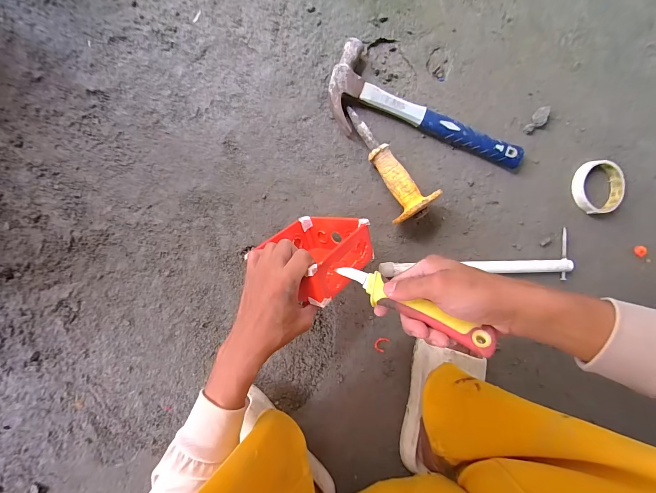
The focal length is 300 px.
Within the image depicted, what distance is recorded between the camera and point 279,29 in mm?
465

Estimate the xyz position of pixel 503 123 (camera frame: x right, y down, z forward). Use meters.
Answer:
(0.303, -0.212, 0.525)

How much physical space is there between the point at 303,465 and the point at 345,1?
65.9 cm

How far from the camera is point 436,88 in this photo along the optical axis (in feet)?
1.658

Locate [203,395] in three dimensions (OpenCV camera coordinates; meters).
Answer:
(-0.132, 0.159, 0.324)

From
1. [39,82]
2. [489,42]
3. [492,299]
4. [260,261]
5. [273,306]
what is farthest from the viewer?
[489,42]

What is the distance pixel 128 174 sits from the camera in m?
0.461

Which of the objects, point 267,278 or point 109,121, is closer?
point 267,278

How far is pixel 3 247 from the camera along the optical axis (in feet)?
1.430

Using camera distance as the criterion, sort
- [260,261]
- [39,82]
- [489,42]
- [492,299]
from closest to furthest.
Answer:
[492,299] < [260,261] < [39,82] < [489,42]

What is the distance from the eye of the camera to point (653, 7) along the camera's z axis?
1.826 ft

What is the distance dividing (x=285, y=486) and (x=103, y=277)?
0.380m

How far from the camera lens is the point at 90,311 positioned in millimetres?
455

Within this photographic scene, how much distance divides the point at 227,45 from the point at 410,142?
1.047 ft

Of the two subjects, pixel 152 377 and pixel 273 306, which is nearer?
pixel 273 306

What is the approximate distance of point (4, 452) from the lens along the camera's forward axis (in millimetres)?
457

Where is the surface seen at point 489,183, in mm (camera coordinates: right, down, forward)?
(279, -110, 527)

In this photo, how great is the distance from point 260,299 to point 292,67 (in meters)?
0.364

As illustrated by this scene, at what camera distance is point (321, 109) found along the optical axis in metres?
0.486

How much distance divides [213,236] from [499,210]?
1.595 ft

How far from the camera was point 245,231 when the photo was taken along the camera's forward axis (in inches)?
18.98

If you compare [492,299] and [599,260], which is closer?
[492,299]

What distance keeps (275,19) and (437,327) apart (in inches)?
19.43
